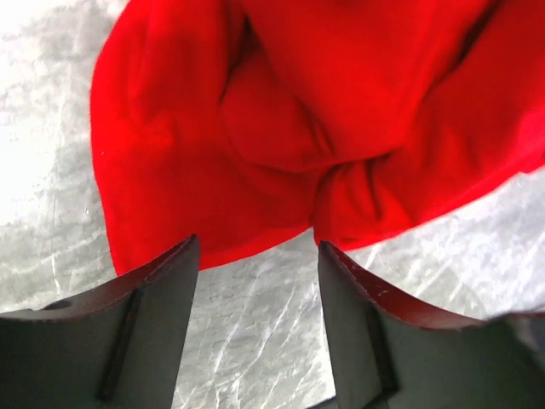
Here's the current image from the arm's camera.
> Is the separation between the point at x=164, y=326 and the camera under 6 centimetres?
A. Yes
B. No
B. No
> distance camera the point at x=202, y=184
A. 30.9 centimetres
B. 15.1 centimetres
B. 15.1 centimetres
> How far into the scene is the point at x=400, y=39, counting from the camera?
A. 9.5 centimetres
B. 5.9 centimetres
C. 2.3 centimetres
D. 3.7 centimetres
A. 9.5 centimetres
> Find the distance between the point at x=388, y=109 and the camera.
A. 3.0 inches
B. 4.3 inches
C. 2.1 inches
B. 4.3 inches
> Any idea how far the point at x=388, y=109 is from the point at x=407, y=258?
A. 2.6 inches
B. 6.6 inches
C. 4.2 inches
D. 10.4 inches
B. 6.6 inches
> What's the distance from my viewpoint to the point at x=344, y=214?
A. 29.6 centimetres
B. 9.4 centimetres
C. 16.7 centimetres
C. 16.7 centimetres
